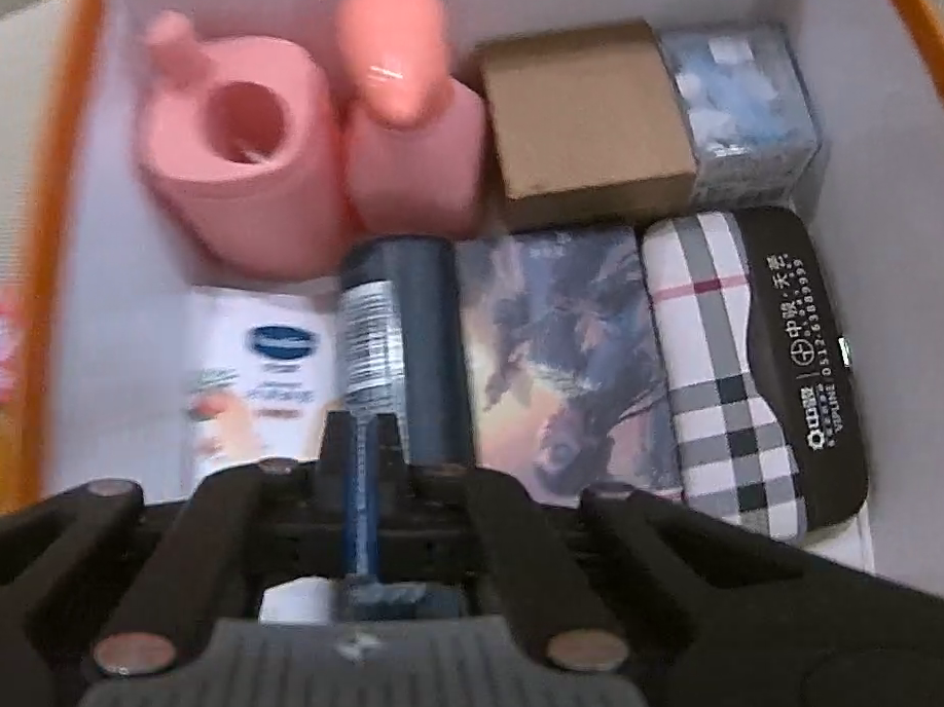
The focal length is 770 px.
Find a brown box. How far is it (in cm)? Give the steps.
Pixel: (584, 109)
Edge pixels: (575, 31), (604, 219)
Apparent span = sqrt((604 - 575)**2 + (219 - 31)**2) = 190 px
Physical span ~ 5.7 cm
Distance from the camera = focal length * physical span / apparent span = 770 * 5.7 / 190 = 23.1 cm
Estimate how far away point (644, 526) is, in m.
0.079
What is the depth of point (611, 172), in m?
0.208
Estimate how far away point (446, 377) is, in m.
0.213
